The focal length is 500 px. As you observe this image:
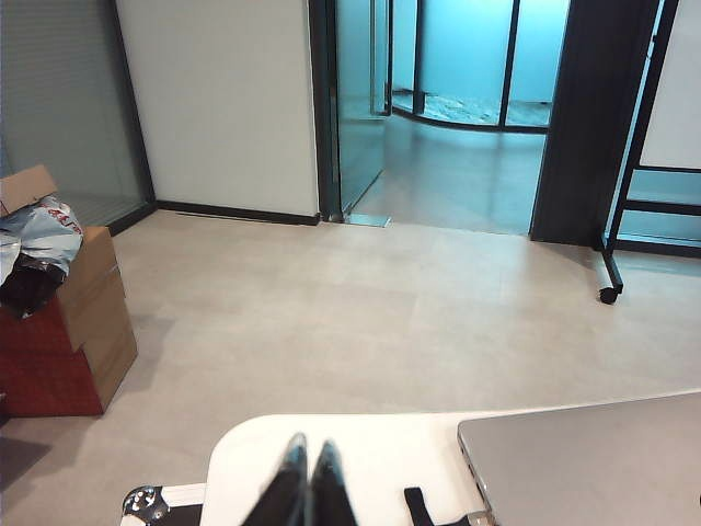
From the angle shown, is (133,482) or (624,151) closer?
(133,482)

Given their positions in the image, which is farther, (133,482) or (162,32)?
(162,32)

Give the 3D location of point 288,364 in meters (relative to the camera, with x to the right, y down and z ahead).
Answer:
(-0.231, 0.324, 1.610)

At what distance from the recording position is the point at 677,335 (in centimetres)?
172.9

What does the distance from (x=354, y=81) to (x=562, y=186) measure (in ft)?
3.87

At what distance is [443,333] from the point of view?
5.745ft

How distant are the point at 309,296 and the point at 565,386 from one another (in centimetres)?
98.3

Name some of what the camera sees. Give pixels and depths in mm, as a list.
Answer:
- table (362, 455): 416 mm

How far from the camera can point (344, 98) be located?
8.097ft

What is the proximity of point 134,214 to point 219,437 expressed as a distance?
176.9cm

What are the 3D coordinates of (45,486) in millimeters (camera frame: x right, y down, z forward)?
(-764, 538, 1208)

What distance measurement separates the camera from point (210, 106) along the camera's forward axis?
250.6cm

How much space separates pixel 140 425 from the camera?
138.3 centimetres

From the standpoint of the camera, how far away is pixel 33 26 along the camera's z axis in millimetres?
1991

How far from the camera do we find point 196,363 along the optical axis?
1.62m

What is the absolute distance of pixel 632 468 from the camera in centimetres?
37.9

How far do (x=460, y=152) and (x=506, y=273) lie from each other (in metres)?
2.04

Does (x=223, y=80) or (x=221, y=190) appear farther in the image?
(x=221, y=190)
